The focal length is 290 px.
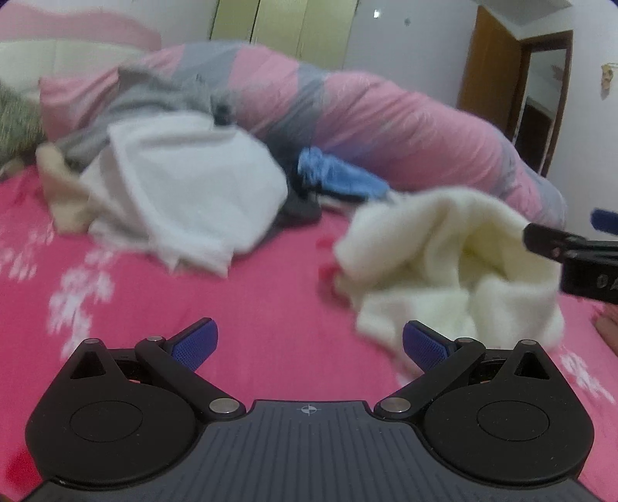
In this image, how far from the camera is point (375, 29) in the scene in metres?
1.851

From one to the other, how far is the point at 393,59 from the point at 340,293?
2.443 m

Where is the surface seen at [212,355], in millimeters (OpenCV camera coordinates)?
(-77, 79, 211)

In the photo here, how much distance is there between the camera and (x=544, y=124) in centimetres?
163.6

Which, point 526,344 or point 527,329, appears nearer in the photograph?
point 526,344

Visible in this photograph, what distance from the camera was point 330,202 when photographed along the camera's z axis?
1.701ft

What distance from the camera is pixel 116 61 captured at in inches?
32.07

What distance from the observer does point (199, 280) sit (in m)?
0.292

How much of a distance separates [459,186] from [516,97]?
233.0cm

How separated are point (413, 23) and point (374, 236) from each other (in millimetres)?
2593

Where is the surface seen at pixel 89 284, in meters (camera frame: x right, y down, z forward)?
(-0.228, 0.030, 0.235)

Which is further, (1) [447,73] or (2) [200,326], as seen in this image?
(1) [447,73]

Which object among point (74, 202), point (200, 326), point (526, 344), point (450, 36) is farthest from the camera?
point (450, 36)

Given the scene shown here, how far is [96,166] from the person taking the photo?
0.971 feet

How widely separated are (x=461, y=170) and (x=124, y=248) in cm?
74.4

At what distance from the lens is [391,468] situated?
4.2 centimetres

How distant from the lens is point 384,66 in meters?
2.004

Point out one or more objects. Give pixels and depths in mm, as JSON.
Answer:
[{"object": "door", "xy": [494, 78], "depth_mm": 1743}, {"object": "pink floral bedsheet", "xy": [231, 293], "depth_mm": 287}, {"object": "white garment", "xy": [184, 192], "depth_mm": 329}, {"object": "fluffy cream garment", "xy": [444, 262], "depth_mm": 277}]
